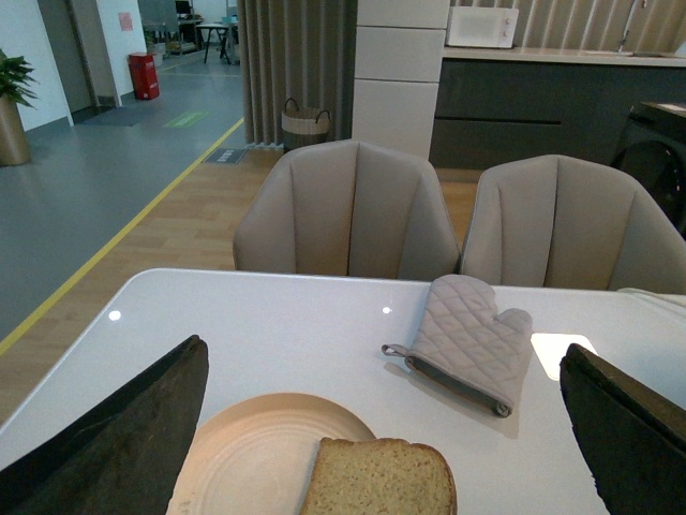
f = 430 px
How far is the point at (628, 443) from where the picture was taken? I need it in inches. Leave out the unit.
3.1
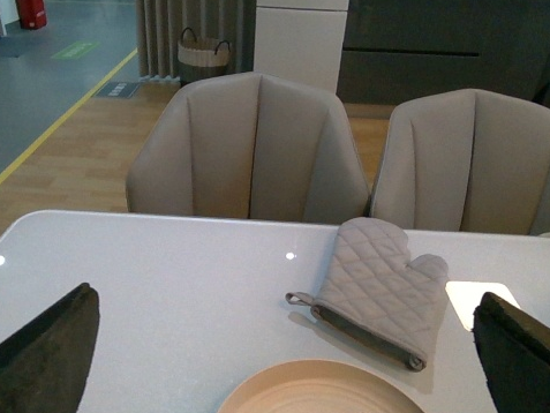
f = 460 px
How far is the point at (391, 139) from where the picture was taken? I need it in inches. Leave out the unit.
34.9
